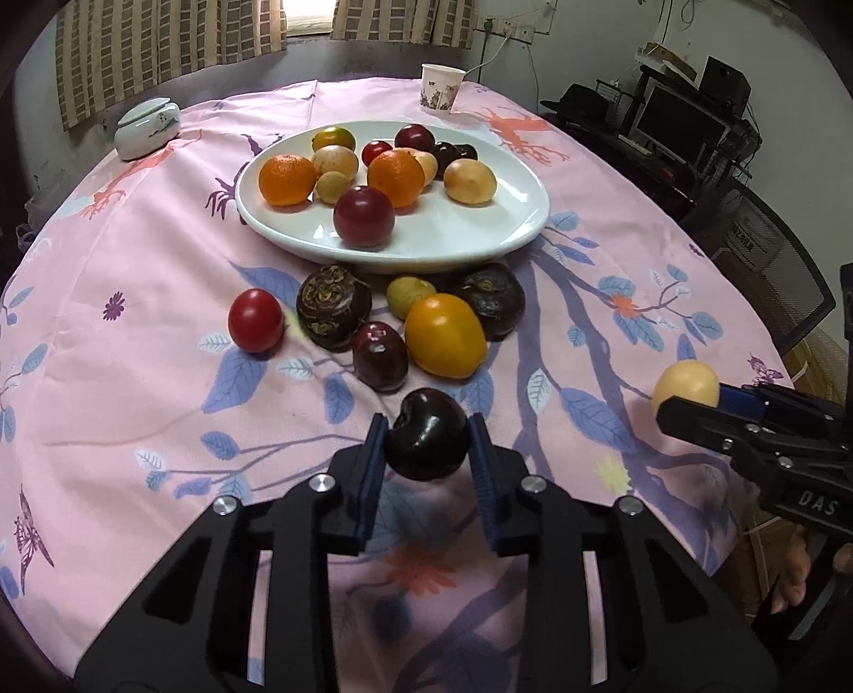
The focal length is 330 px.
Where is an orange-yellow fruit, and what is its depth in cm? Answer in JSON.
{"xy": [445, 336], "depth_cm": 14.6}
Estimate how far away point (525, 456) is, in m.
0.14
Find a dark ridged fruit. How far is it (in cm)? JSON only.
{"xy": [334, 307], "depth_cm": 15.7}
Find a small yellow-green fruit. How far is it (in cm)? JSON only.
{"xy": [409, 296], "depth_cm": 17.1}
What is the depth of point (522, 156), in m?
0.36
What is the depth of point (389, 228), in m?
0.20
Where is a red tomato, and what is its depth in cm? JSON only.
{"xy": [255, 320], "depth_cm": 14.5}
